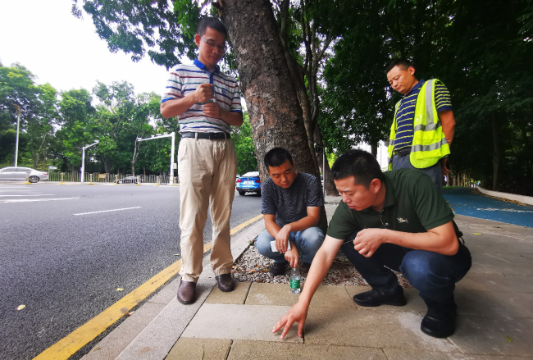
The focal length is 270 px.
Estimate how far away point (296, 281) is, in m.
2.141
